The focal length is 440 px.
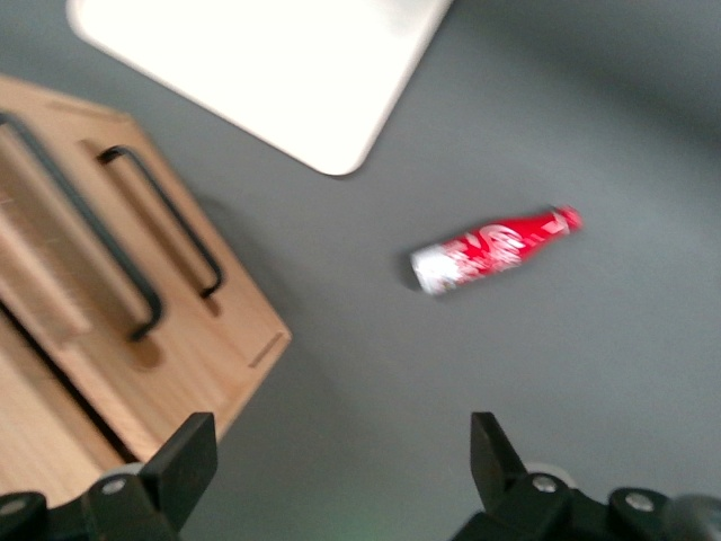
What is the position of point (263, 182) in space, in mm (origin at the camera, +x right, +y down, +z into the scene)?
(-126, -110, 535)

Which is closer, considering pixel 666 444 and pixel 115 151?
pixel 115 151

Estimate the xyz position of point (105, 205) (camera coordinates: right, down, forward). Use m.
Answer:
(-0.221, -0.056, 0.366)

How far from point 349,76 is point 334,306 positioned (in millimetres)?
279

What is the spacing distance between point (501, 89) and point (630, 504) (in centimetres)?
49.2

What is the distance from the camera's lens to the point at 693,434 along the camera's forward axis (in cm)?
55.9

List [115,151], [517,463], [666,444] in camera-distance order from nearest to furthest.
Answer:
[517,463] < [115,151] < [666,444]

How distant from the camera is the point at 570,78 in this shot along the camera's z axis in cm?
48.7

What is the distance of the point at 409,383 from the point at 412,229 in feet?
0.669

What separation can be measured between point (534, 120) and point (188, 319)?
42.9 centimetres

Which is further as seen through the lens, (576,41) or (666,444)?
(666,444)

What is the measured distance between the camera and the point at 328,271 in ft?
1.810

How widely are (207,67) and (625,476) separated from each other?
0.748m

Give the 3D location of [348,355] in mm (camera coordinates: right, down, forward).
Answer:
(-22, 111, 572)

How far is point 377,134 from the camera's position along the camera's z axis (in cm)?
51.5

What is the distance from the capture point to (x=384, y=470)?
601mm

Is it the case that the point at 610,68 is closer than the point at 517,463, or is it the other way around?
the point at 517,463

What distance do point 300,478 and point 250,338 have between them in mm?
266

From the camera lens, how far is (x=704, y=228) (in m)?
0.508

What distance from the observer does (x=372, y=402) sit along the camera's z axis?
0.582m

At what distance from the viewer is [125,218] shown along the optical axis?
380 millimetres

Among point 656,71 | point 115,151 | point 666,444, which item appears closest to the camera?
point 115,151

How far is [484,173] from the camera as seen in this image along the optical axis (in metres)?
0.514
